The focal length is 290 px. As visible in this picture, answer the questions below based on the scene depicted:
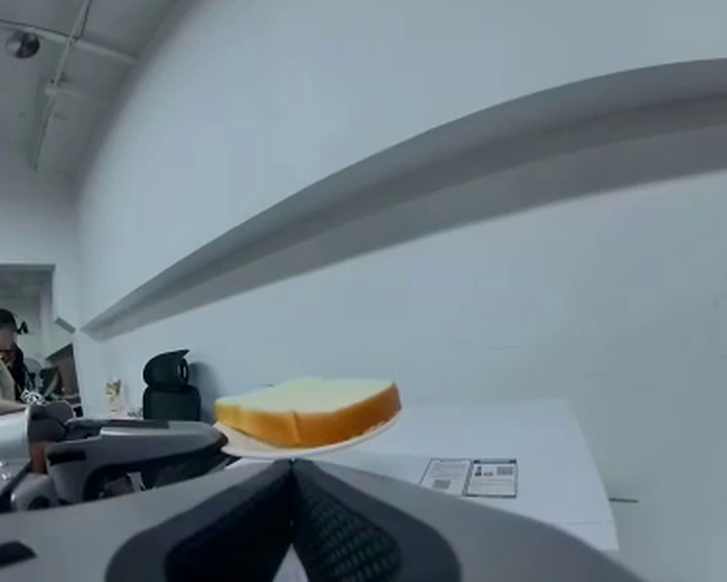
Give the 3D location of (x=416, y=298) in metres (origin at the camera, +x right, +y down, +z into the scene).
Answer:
(0.131, 0.018, 0.728)

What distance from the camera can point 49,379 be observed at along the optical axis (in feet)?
8.319

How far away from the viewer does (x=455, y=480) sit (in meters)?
0.267

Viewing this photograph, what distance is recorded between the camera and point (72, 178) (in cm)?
207.8

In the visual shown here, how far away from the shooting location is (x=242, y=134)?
0.795m

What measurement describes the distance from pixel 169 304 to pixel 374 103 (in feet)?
4.351

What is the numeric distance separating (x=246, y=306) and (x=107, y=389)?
1677 mm

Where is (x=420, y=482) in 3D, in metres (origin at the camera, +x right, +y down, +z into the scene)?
(0.068, 0.196, 0.273)

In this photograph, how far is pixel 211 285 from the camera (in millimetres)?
1112

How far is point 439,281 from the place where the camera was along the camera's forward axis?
0.704 metres

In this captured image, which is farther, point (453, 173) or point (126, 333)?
point (126, 333)

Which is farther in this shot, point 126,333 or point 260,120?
point 126,333

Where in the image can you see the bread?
[312, 408]

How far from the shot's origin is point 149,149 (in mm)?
1126

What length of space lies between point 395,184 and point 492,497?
691 millimetres

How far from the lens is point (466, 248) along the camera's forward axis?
678 mm

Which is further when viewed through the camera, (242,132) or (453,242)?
(242,132)

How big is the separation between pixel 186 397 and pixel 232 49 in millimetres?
1369
